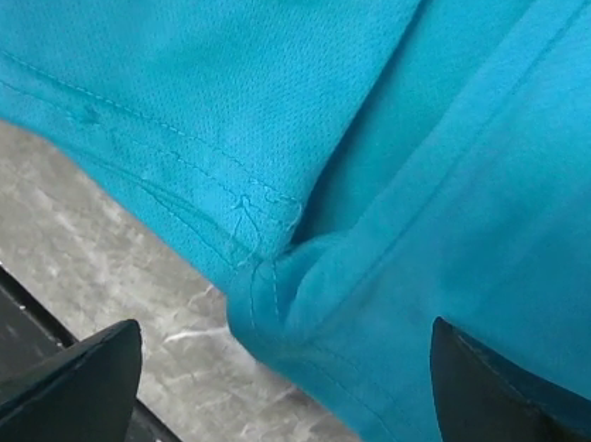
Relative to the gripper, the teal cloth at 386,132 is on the right.
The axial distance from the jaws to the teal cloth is 3.7 centimeters.
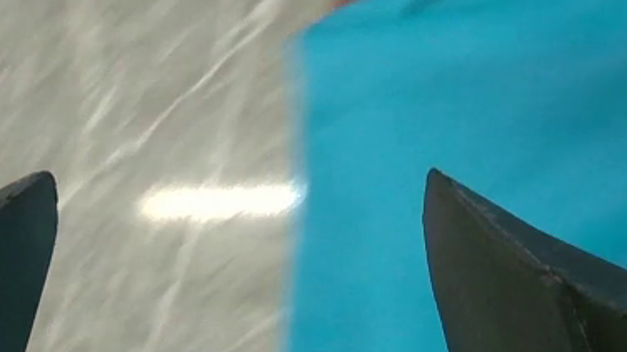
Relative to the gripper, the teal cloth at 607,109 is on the right.
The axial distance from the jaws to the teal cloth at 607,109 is 6.4 centimeters.
